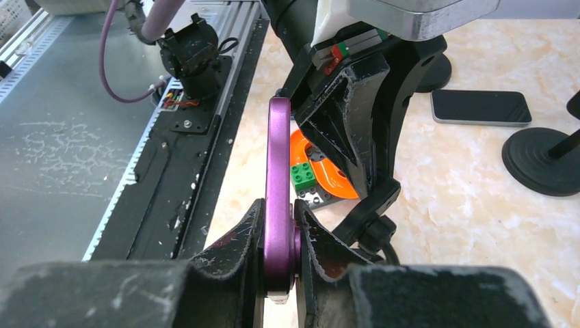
1. Does the camera see point 107,150 at a greater distance than point 556,283?
yep
2. Does the camera see point 320,160 at a greater distance than point 442,244?
yep
3. Does the camera see point 358,50 at a greater distance than point 228,188?
nope
